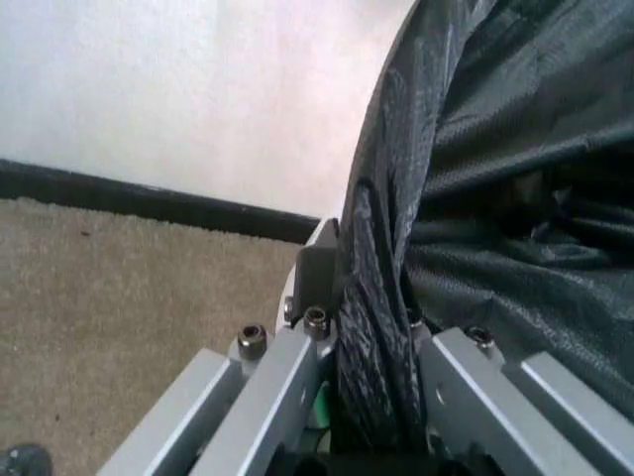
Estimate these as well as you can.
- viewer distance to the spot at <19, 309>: 36 cm
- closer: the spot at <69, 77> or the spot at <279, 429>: the spot at <279, 429>
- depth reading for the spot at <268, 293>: 51 cm
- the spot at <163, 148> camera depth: 40 cm
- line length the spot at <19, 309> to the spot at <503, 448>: 48 cm
